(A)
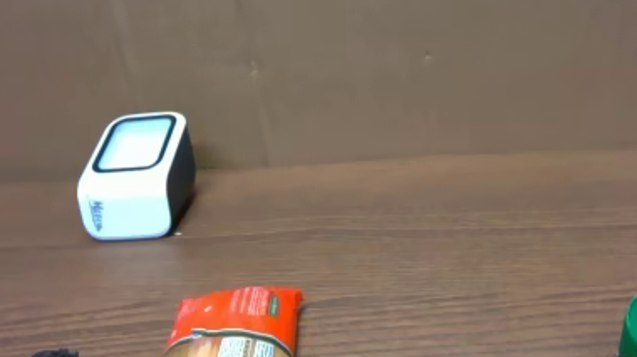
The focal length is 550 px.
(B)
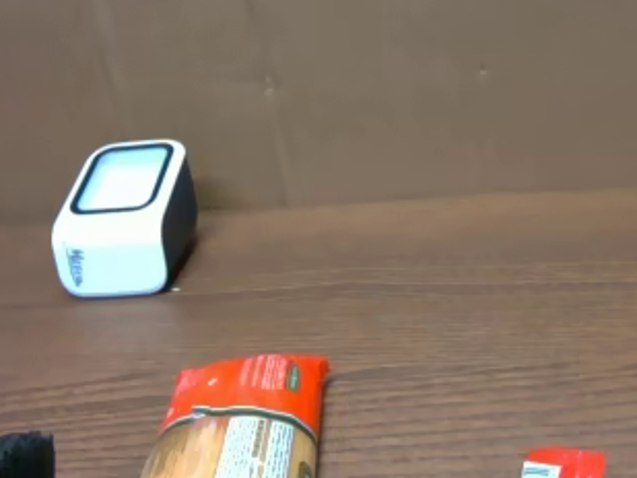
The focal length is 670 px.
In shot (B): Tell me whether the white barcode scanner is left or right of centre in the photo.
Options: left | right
left
